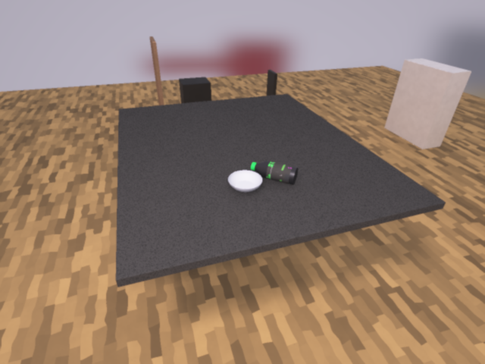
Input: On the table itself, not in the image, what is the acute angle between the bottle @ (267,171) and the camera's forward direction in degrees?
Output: 67°
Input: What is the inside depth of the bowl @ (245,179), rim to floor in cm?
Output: 2.8 cm
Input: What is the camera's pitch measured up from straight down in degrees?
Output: 57°
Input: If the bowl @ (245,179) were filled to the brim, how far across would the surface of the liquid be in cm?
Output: 11.3 cm
